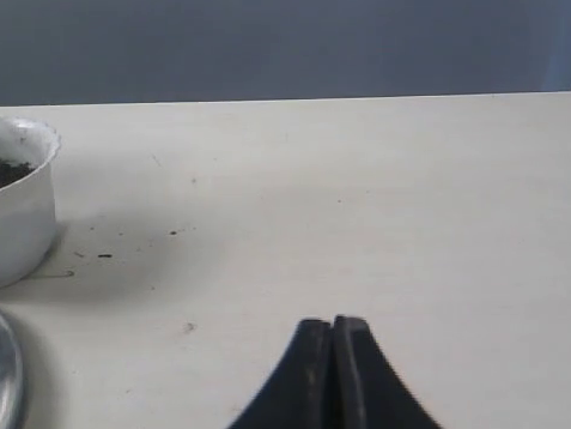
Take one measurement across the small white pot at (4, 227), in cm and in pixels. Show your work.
Real size ~ 12.2 cm
Opposite edges: (7, 119), (7, 284)
Size in pixels = 284 - 119 = 165 px
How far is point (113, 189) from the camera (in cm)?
51.1
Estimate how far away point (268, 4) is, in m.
0.786
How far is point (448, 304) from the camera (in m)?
0.394
